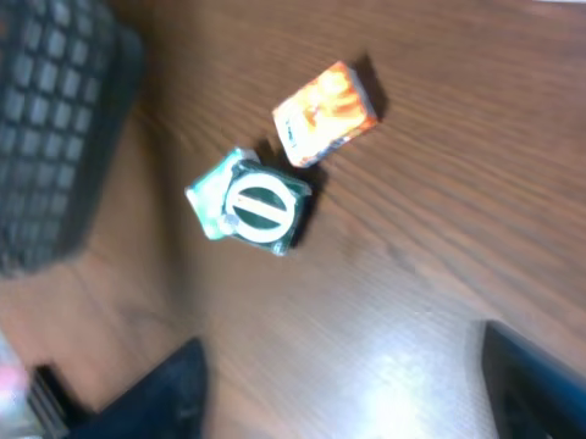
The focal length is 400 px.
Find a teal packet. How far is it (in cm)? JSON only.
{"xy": [248, 199], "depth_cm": 32.0}
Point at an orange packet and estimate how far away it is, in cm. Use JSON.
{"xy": [325, 115], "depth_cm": 29.9}
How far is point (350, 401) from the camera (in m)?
0.313
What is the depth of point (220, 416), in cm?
38.8
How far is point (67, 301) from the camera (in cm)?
55.4
